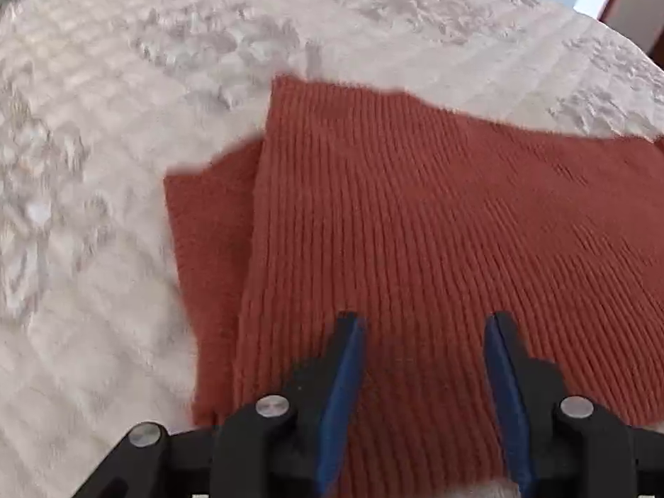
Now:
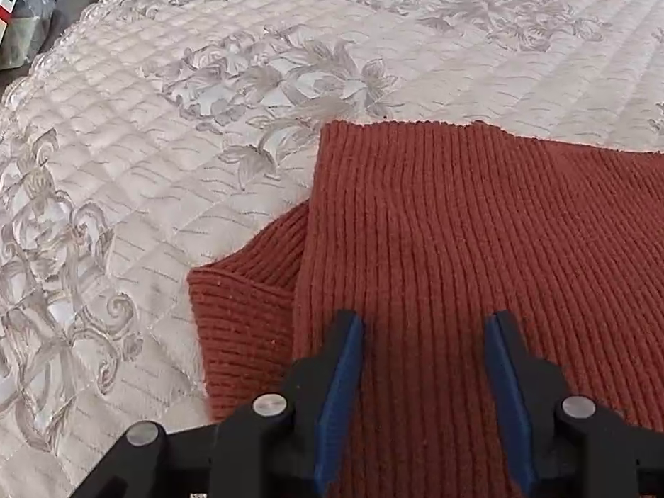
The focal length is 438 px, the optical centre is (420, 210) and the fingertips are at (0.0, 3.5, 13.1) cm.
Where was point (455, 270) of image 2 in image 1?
[378, 191]
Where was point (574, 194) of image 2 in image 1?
[474, 151]
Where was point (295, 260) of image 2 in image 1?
[250, 171]
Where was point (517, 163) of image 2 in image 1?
[429, 124]
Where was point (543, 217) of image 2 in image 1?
[448, 163]
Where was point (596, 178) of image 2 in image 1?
[494, 143]
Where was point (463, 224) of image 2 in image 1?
[384, 160]
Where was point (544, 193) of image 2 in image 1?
[449, 147]
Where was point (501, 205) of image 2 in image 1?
[414, 151]
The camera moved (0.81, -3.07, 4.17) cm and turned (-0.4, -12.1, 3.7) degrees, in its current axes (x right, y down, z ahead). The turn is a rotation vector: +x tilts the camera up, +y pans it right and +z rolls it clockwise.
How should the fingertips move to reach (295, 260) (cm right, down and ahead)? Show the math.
In image 1: (250, 171)
Lens distortion: small
Without the rotation = (250, 171) rotated by (0.4, 12.1, -3.7) degrees = (348, 178)
Parallax in y = 178 − 260 = -82 px
Pixels from centre = 178 − 210 = -32 px
Depth = (focal length × move down − pixels from centre × move ahead) ÷ parallax = (438 × (-3.07) − (-32) × 4.17) ÷ (-82) = (-1344.66 − (-133.44)) ÷ (-82) = -1211.22 ÷ (-82) = 14.8 cm
Right of the camera ≈ -4.4 cm
Down from the camera ≈ 1.8 cm
Offset = (right, down, depth) − fingertips = (-4.4, 1.8, 14.8) − (0.0, 3.5, 13.1) = (-4.4, -1.7, 1.7) cm
Between the fingers? no
